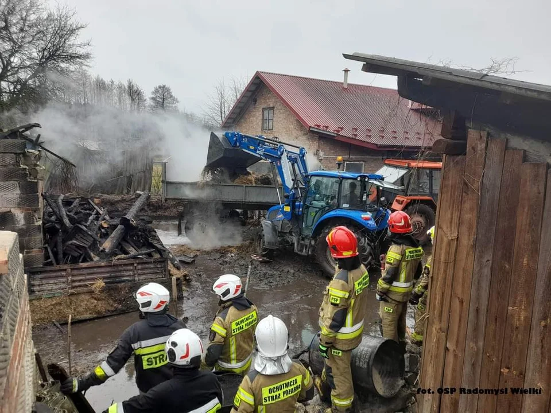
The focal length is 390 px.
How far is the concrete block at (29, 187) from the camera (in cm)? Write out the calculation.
Edge pixels: (19, 187), (38, 187)
Actual size ~ 32.2 cm
Size in pixels = 38 - 19 = 19 px
Distance from the camera = focal length * actual size / size in pixels = 390 * 32.2 / 19 = 660.9 cm
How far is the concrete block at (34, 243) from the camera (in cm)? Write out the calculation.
Edge pixels: (23, 243), (43, 242)
Actual size ~ 34.5 cm
Size in pixels = sqrt((43 - 23)**2 + (243 - 242)**2) = 20 px
Distance from the camera = focal length * actual size / size in pixels = 390 * 34.5 / 20 = 672.8 cm
